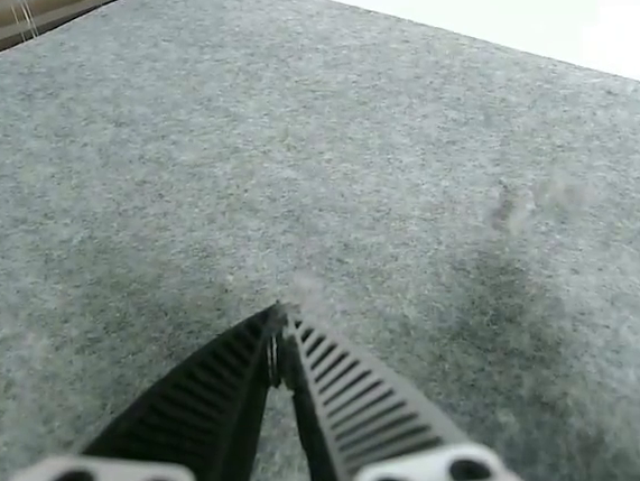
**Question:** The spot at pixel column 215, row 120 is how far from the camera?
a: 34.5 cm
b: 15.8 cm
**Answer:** a

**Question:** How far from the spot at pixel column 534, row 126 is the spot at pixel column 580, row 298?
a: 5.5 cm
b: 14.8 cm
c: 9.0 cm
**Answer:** b

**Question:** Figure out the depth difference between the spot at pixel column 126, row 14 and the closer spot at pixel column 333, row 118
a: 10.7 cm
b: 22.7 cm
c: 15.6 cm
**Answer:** a

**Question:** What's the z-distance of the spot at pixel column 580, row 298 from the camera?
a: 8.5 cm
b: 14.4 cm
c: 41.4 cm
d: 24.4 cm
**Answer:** d

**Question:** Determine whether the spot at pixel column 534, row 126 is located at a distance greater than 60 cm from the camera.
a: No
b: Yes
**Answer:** a

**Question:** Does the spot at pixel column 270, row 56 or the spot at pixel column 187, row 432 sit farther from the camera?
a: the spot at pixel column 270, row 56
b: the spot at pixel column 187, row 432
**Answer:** a

